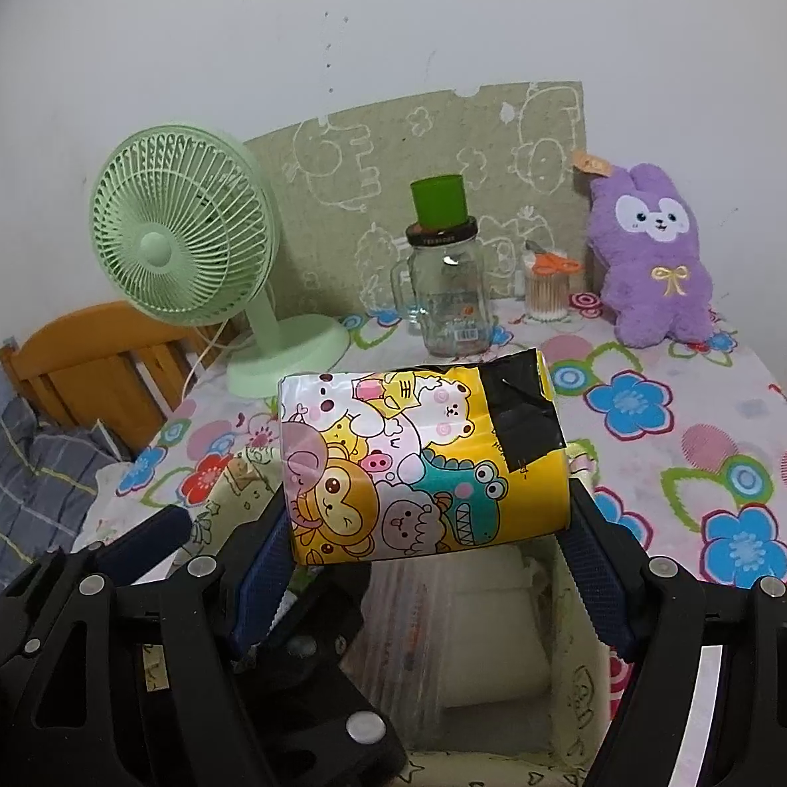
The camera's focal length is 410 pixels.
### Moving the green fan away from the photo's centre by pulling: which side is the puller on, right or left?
Left

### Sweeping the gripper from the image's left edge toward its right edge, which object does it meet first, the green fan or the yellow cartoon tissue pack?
The green fan

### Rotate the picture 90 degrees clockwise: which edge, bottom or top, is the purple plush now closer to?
Bottom

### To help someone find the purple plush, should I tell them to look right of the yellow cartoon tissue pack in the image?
Yes

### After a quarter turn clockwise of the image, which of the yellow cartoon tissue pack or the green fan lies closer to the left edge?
The yellow cartoon tissue pack

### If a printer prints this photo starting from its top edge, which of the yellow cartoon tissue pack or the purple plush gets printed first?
The purple plush

